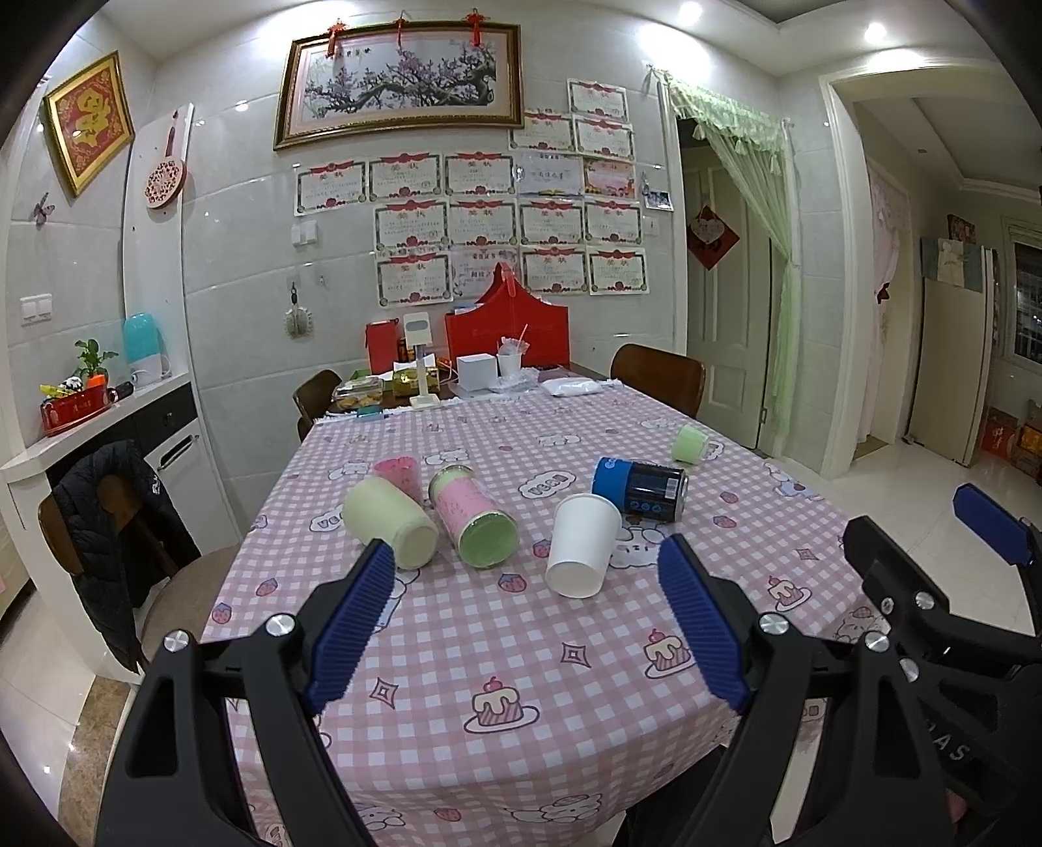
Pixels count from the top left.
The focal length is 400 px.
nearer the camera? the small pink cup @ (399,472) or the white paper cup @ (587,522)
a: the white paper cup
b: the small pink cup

a

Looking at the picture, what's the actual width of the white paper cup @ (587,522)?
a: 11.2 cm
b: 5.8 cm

b

